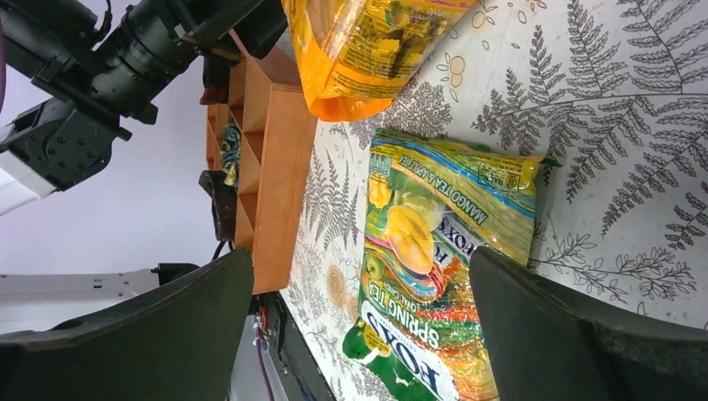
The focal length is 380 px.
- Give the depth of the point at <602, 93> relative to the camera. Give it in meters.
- Approximately 0.139 m
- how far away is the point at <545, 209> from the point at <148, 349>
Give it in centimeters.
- Approximately 15.4 cm
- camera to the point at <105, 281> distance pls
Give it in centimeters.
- Approximately 45.8 cm
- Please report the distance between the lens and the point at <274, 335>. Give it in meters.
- Approximately 0.516 m
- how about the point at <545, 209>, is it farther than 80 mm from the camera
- Yep
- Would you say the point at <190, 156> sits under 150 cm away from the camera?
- Yep
